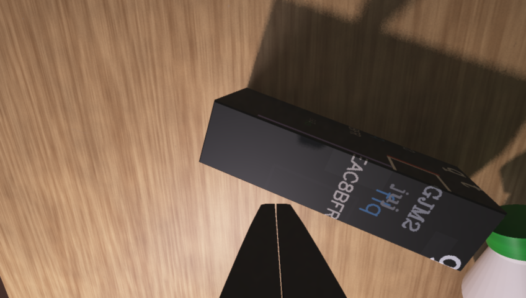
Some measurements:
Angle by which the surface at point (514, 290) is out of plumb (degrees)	42
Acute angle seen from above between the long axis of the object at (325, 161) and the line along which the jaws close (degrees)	19
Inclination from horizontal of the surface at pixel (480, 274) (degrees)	88
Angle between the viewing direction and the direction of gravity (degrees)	23
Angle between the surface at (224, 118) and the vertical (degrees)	90
